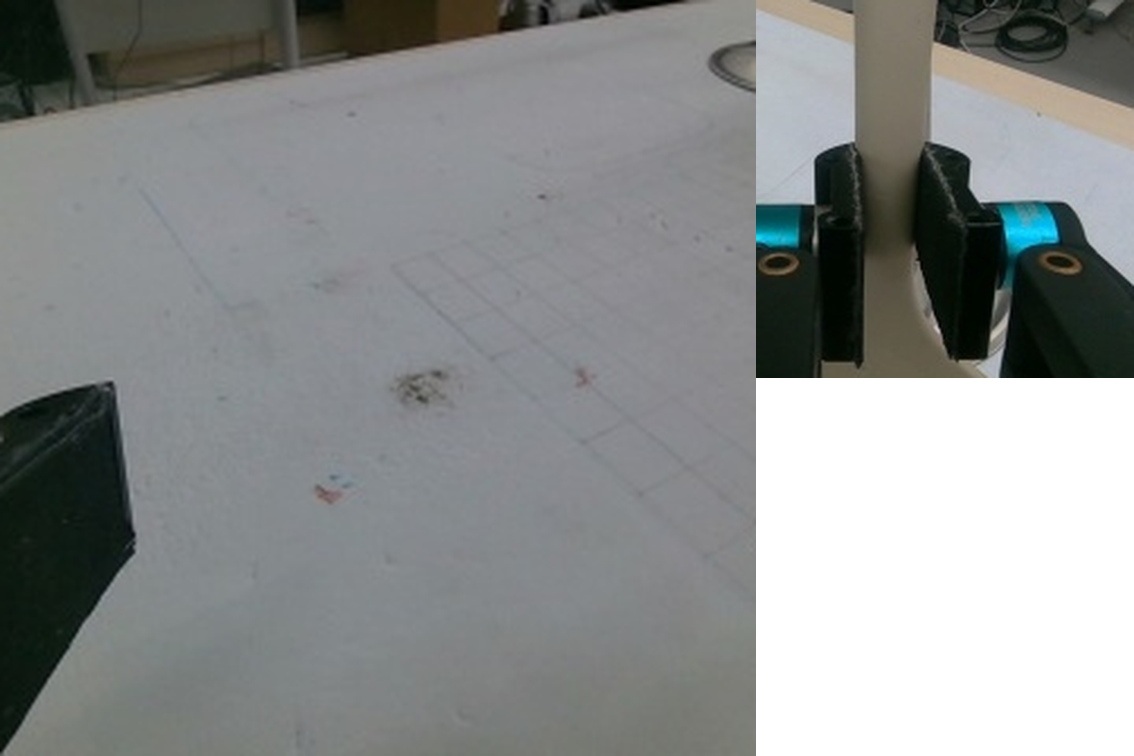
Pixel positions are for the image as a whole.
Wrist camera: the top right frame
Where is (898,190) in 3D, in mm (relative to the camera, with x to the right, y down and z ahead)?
(-11, 0, 109)

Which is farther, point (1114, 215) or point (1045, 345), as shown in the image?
point (1114, 215)

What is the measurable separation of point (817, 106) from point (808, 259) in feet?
1.356

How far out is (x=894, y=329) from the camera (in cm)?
12.4

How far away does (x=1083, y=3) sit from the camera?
1.827 meters

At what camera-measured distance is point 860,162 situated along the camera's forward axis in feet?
0.348

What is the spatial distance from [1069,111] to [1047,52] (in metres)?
1.226

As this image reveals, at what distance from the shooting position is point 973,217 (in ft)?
0.267

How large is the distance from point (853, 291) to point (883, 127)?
0.035 meters

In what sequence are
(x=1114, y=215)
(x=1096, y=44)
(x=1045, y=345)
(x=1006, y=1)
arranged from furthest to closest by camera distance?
(x=1006, y=1) → (x=1096, y=44) → (x=1114, y=215) → (x=1045, y=345)

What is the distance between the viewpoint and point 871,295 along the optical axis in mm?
120

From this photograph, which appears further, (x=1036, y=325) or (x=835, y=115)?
(x=835, y=115)

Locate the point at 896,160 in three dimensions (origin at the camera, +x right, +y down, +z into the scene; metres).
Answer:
(-0.011, -0.006, 0.103)

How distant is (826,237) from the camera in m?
0.076

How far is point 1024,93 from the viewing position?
0.495m

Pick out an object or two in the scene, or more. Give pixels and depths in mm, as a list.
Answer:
- cream slotted spoon [898,44]: 91 mm

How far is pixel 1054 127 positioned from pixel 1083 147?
0.099ft

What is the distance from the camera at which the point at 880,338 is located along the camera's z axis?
0.409 feet
